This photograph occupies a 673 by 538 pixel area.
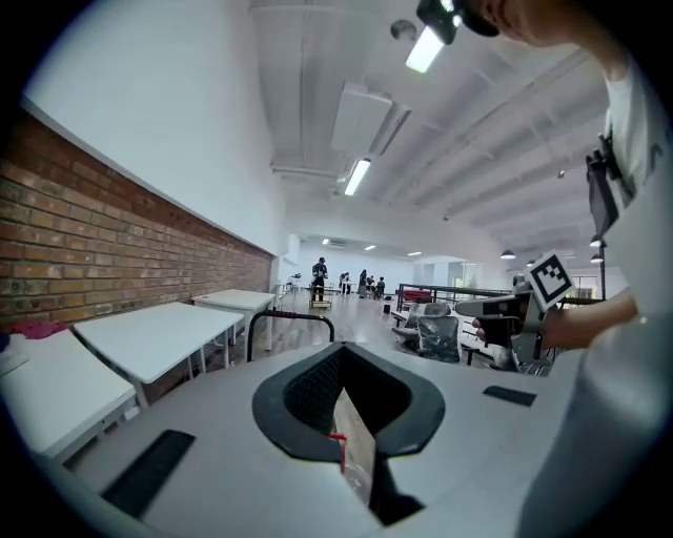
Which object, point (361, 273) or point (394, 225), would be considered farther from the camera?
point (361, 273)

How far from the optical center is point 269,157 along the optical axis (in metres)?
2.074

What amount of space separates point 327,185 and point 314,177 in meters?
1.159

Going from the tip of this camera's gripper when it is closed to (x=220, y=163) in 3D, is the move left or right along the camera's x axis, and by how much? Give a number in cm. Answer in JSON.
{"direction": "left", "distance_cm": 99.8}

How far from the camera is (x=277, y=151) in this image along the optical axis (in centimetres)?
228.8

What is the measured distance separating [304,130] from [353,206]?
2484 mm

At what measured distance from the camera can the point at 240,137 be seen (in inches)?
45.22

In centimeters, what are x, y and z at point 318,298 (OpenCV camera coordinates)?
(-61.8, 96.3, 476.5)

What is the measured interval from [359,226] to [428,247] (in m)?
2.232

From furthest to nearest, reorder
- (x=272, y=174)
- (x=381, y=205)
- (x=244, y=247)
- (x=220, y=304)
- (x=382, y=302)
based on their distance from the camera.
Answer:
1. (x=382, y=302)
2. (x=381, y=205)
3. (x=272, y=174)
4. (x=244, y=247)
5. (x=220, y=304)

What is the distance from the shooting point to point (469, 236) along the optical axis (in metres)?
4.652

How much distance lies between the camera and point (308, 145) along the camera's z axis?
2.358 meters

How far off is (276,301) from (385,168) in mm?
3951

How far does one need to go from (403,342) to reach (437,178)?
11.851 feet

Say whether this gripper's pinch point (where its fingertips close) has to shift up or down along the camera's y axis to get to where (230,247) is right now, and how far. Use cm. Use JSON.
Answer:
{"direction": "up", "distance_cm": 29.9}

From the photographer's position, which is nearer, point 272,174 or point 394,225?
point 272,174

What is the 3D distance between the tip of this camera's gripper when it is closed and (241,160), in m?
1.971

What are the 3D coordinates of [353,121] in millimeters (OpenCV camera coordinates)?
(167, -1585, 1353)

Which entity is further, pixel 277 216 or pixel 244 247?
pixel 277 216

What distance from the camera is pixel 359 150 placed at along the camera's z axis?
1.815m

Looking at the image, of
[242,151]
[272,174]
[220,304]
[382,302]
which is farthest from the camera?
[382,302]

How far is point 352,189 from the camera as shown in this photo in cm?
296.5

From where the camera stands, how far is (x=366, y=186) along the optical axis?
3.753 m

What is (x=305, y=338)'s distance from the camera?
94.48 inches

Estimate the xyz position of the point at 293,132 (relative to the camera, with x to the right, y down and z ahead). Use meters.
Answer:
(-0.661, -2.009, 1.900)

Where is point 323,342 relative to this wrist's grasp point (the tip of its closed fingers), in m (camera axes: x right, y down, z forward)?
(-0.244, 1.122, 2.244)

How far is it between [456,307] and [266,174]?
108.70 inches
